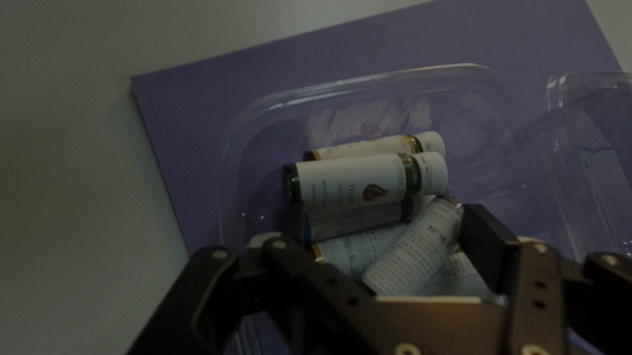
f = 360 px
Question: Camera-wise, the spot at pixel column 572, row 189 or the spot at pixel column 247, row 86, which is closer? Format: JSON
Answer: {"estimate": "spot at pixel column 247, row 86"}

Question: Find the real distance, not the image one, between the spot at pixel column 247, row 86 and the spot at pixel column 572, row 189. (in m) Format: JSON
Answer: {"estimate_m": 0.219}

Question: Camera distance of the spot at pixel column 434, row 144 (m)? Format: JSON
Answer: {"estimate_m": 0.186}

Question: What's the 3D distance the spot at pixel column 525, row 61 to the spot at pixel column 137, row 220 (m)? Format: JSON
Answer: {"estimate_m": 0.265}

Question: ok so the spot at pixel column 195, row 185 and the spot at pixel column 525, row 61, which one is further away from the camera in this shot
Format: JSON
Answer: {"estimate": "spot at pixel column 525, row 61"}

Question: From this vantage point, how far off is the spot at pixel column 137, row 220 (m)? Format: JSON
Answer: {"estimate_m": 0.184}

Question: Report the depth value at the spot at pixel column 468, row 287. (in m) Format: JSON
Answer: {"estimate_m": 0.163}

